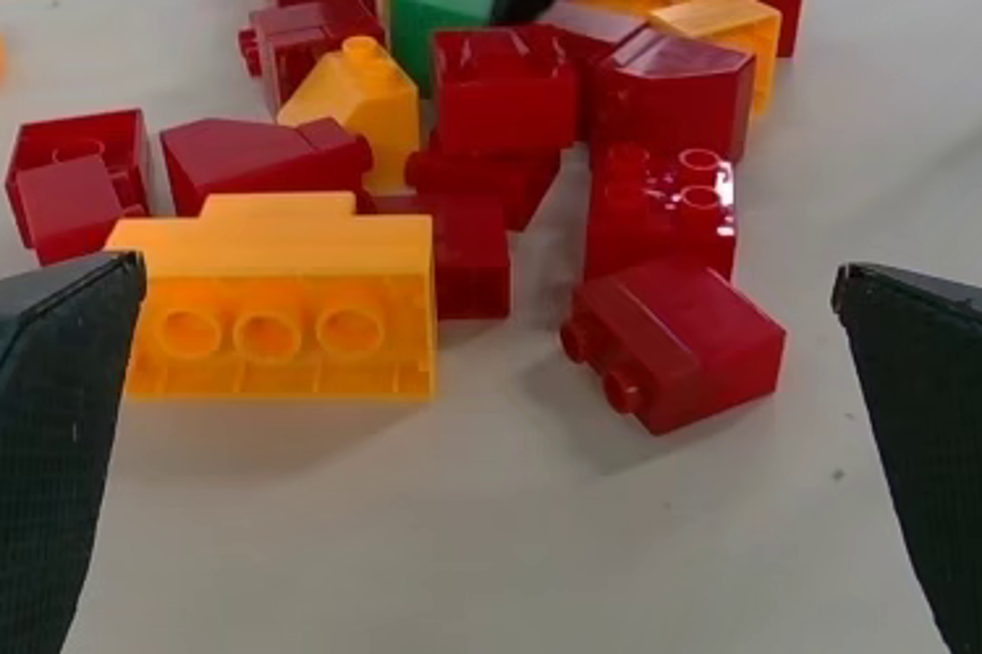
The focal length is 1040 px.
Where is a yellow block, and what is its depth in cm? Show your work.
Location: (357, 87)
Opposite edges: (313, 70), (415, 148)
Size in pixels = √((415 − 313)² + (148 − 70)²) = 128 px
Real size ≈ 3.0 cm
Distance = focal length × real size ÷ size in pixels = 1040 × 3.0 ÷ 128 = 24.4 cm
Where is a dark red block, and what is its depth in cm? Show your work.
Location: (318, 166)
Opposite edges: (168, 168), (371, 152)
Size in pixels = √((371 − 168)² + (168 − 152)²) = 204 px
Real size ≈ 3.9 cm
Distance = focal length × real size ÷ size in pixels = 1040 × 3.9 ÷ 204 = 19.9 cm
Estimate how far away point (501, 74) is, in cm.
21.3
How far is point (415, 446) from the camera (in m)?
0.171
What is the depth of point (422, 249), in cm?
16.8
